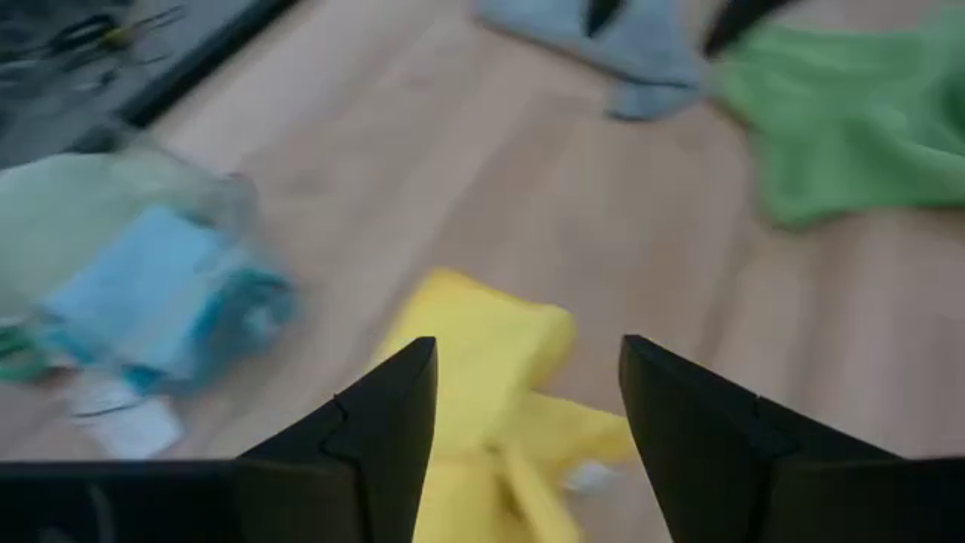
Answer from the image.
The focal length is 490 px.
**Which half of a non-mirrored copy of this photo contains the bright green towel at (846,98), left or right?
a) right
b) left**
a

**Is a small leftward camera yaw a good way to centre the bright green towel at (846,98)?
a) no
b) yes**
a

